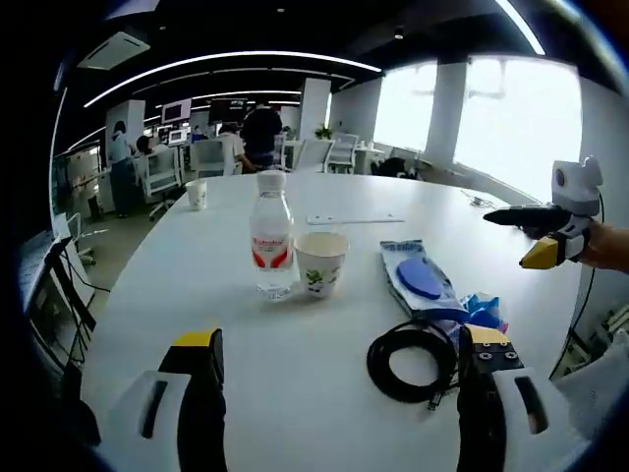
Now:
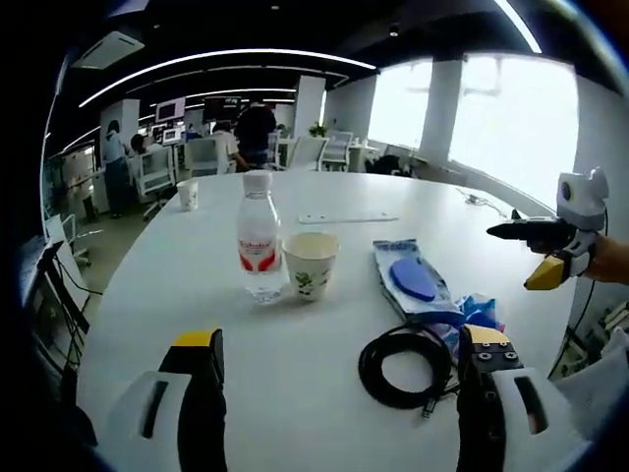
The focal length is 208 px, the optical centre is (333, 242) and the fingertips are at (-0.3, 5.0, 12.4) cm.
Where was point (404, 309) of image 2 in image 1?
[410, 306]
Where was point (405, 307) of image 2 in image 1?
[411, 304]
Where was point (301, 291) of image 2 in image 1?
[310, 288]
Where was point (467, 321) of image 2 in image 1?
[470, 318]
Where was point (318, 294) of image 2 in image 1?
[328, 291]
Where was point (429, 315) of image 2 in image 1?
[435, 311]
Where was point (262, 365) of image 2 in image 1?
[271, 360]
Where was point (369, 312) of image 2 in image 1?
[376, 309]
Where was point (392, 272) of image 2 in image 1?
[399, 272]
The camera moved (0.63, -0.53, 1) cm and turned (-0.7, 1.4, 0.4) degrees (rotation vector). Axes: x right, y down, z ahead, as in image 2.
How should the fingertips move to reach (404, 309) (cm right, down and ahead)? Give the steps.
Same point in image 1: (410, 306)
Lens distortion: small
With the camera's turn undone = (410, 306) rotated by (0.7, -1.4, -0.4) degrees = (404, 302)
Parallax in y = 302 − 309 = -7 px, too small to triangulate
Estimated depth ≈ 27.1 cm
Right of the camera ≈ 10.0 cm
Down from the camera ≈ 9.5 cm
Offset = (right, down, depth) − fingertips = (10.0, 9.5, 27.1) − (-0.3, 5.0, 12.4) = (10.3, 4.5, 14.7) cm
Would closing now pinch that exact spot? no
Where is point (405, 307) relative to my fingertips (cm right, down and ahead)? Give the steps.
Same point in image 1: (411, 304)
Lens distortion: small
With the camera's turn undone = (411, 304) rotated by (0.7, -1.4, -0.4) degrees = (405, 300)
Parallax in y = 300 − 307 = -7 px, too small to triangulate
Estimated depth ≈ 28.5 cm
Right of the camera ≈ 10.7 cm
Down from the camera ≈ 9.7 cm
Offset = (right, down, depth) − fingertips = (10.7, 9.7, 28.5) − (-0.3, 5.0, 12.4) = (11.0, 4.7, 16.1) cm
Would closing now pinch that exact spot? no
